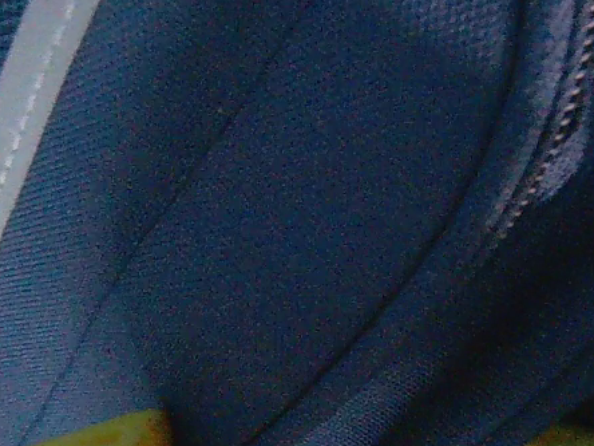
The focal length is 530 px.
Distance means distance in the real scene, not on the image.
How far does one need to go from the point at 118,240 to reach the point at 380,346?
0.048 metres

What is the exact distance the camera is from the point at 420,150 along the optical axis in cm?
6.8

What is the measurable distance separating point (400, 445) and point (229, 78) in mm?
62

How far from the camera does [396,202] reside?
0.232 ft

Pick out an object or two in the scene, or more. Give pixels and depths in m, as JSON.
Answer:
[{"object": "backpack", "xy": [288, 182], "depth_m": 0.077}]

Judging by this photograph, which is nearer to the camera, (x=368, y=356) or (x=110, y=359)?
(x=368, y=356)

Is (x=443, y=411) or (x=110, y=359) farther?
(x=110, y=359)

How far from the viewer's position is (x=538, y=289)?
0.236 ft

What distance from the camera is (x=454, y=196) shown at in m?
0.067

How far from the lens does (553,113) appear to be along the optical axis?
61 mm

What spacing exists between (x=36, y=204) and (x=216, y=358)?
43 millimetres

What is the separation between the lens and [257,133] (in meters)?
0.078

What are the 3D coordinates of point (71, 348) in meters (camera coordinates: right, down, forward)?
(-0.044, 0.025, 0.103)

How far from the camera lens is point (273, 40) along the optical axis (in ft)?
0.241

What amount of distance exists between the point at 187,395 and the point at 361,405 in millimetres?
31

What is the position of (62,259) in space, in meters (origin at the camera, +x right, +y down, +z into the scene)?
(-0.043, 0.007, 0.097)

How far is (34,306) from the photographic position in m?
0.104
